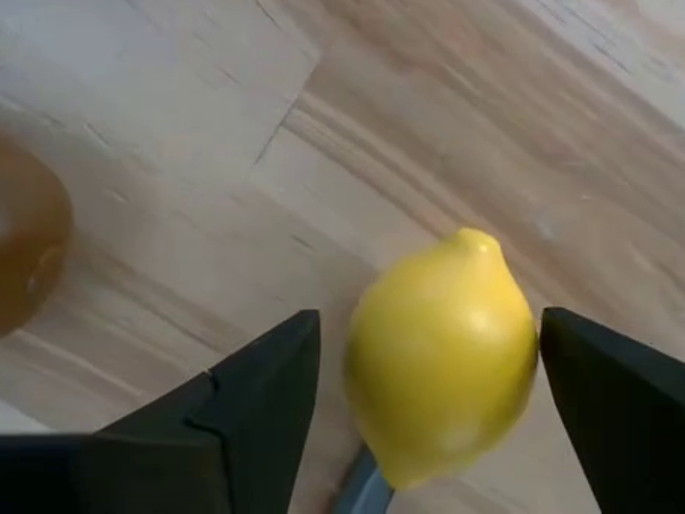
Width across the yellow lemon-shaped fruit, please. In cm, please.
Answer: Roughly 4.3 centimeters
